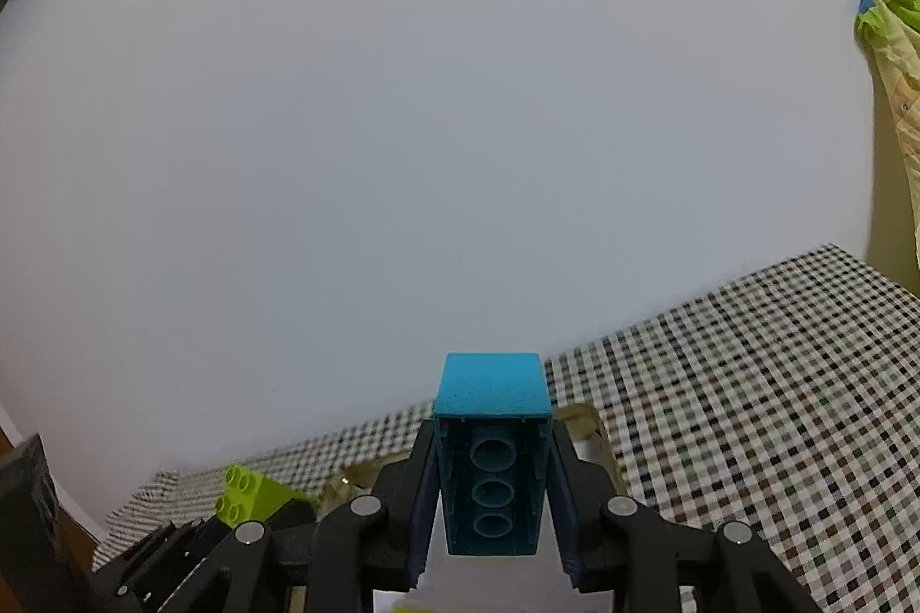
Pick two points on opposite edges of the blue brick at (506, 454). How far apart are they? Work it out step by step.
Physical size ≈ 3.0 cm
Edges: (438, 454), (548, 454)
Size in the image = 548 - 438 = 110 px
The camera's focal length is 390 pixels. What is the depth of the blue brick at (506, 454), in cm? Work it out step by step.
Depth = focal length × physical size / size in the image = 390 × 3.0 / 110 = 10.6 cm
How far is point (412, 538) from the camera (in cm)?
7.4
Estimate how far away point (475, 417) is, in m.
0.099
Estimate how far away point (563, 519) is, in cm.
8.1
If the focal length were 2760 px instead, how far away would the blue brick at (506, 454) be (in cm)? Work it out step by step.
Depth = focal length × physical size / size in the image = 2760 × 3.0 / 110 = 75.3 cm
